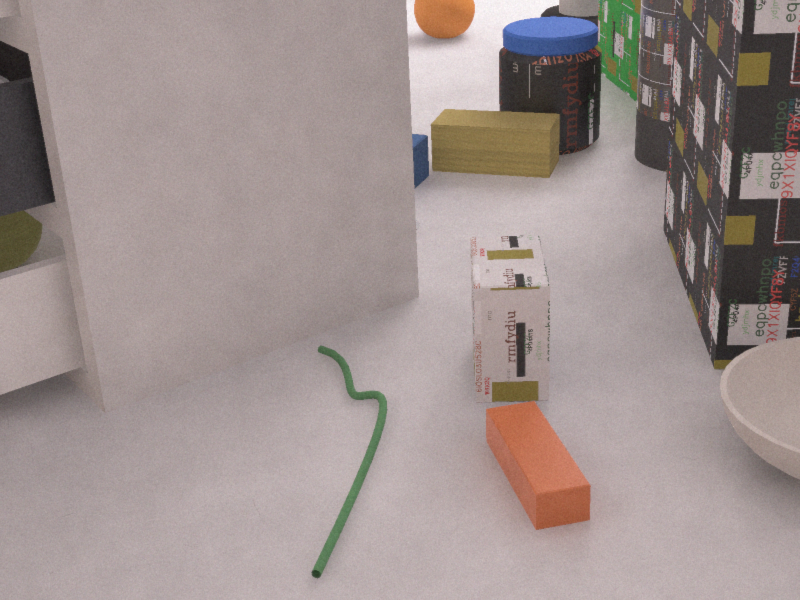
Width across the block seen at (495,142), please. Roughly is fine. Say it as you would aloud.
five centimetres
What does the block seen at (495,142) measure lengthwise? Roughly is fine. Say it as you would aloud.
ten centimetres
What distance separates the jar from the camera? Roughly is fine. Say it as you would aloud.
ninety-one centimetres
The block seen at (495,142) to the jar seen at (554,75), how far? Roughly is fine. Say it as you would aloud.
seven centimetres
